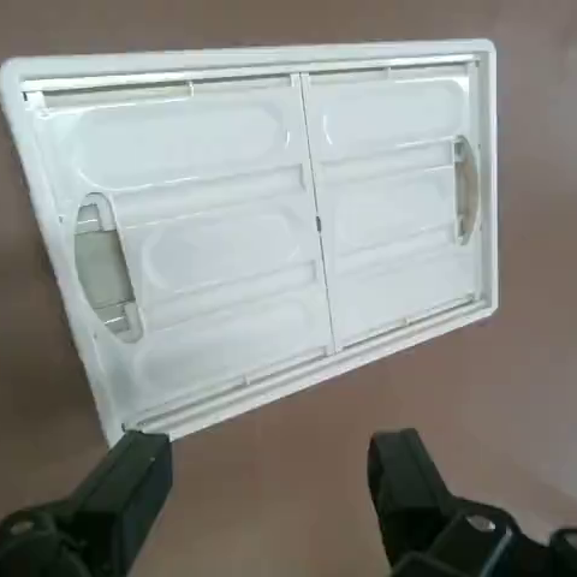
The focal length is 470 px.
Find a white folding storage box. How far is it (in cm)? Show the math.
Position in the image: (263, 228)
Endpoints: (245, 49), (260, 406)
Size in pixels = sqrt((260 - 245)**2 + (406 - 49)**2) = 357 px
Actual size ~ 28.1 cm
Distance from the camera = focal length * actual size / size in pixels = 470 * 28.1 / 357 = 37.0 cm
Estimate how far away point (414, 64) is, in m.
0.414
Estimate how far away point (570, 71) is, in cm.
56.4
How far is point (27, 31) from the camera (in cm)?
30.8
